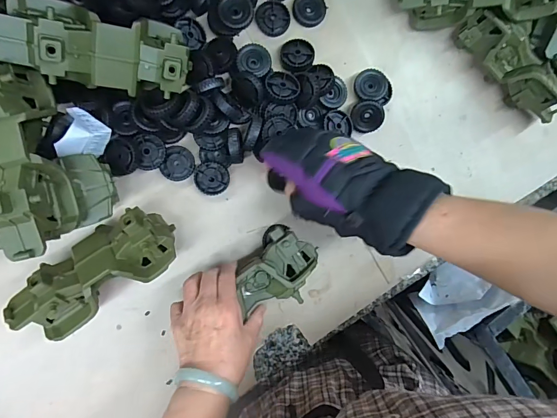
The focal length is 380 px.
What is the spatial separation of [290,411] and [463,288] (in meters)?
0.274

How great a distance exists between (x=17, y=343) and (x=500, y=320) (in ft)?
1.913

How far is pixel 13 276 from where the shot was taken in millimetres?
456

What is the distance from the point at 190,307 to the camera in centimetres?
41.1

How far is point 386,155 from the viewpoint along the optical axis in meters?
0.538

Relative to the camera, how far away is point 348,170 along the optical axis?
0.373 meters

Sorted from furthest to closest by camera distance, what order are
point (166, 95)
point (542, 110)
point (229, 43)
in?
1. point (542, 110)
2. point (229, 43)
3. point (166, 95)

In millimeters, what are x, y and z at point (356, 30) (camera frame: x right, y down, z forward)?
(108, -248, 527)

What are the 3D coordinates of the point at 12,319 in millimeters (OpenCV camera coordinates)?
(-288, 120, 409)

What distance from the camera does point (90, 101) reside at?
1.455 ft

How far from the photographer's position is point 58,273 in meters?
0.415

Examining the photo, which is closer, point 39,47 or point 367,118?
point 39,47

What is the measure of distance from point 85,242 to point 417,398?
1.230 feet

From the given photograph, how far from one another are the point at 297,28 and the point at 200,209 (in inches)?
10.97

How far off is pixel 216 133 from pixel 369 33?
0.261 m

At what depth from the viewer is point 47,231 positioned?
373mm

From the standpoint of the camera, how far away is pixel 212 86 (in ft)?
1.519

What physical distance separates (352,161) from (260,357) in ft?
0.970

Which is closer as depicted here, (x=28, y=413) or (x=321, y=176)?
(x=321, y=176)

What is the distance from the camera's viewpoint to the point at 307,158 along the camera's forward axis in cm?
39.0

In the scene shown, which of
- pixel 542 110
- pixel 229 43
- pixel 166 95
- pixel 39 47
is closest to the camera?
pixel 39 47

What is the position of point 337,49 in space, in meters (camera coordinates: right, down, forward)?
(0.083, -0.224, 0.532)

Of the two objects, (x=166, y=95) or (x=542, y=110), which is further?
(x=542, y=110)
